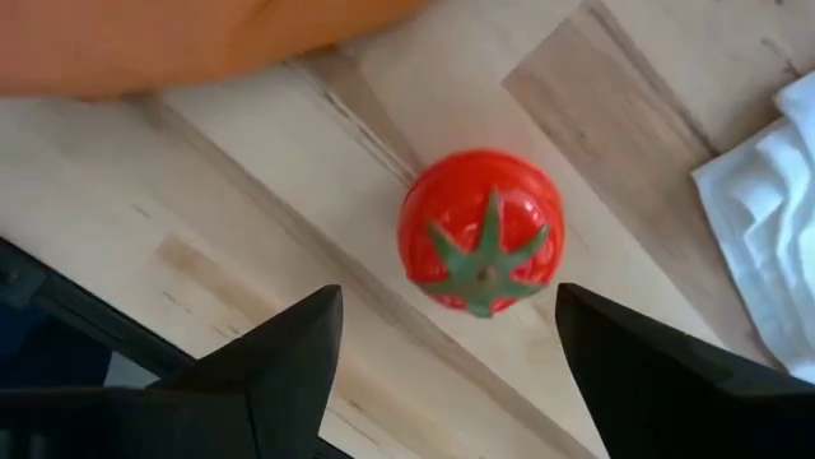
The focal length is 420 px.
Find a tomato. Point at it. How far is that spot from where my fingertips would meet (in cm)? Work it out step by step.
Where the fingertips would meet: at (456, 300), depth: about 10.9 cm
Tomato: at (481, 228), depth: about 11.5 cm
Ahead = object depth - fingertip depth = 11.5 - 10.9 = 0.6 cm
Right of the fingertips: about 0.8 cm
Down from the fingertips: about -1.9 cm
Straight-line distance = sqrt(ahead^2 + right^2 + down^2) = sqrt(0.6^2 + 0.8^2 + (-1.9)^2) = 2.1 cm
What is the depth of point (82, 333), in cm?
18.5
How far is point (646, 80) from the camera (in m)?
0.143
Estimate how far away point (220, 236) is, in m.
0.170
